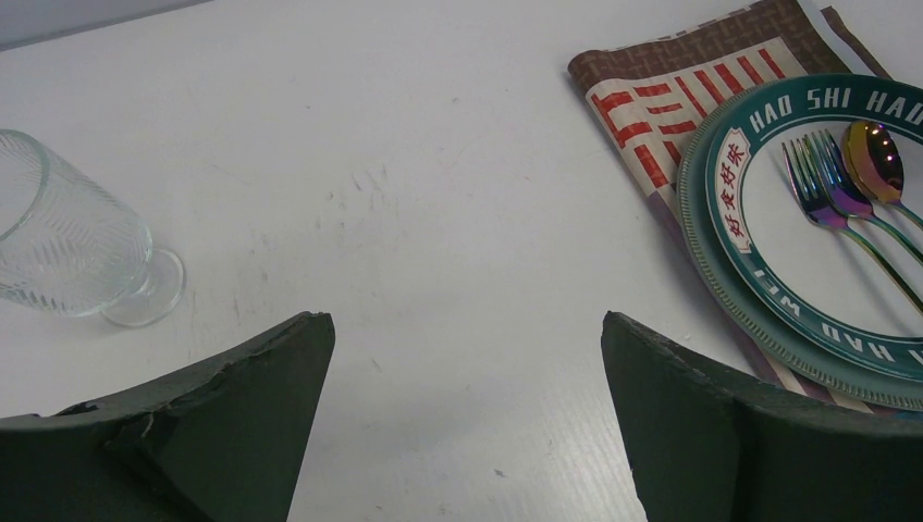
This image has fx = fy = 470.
### In the picture, would the spoon at column 870, row 149 be moved right or left to get to the placemat at column 655, row 84? Format: JSON
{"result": "left"}

### Against the placemat at column 655, row 84, is the plate at column 886, row 390 positioned right or left in this shot? Format: JSON
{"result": "right"}

### In comparison to the plate at column 886, row 390, how is the placemat at column 655, row 84 placed relative to the camera: closer or farther? Format: JSON
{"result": "farther"}

### relative to the placemat at column 655, row 84, is the plate at column 886, row 390 down or up in the photo
Format: JSON
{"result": "down"}

### From the plate at column 886, row 390, is the spoon at column 870, row 149 down or up in the frame? Format: JSON
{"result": "up"}

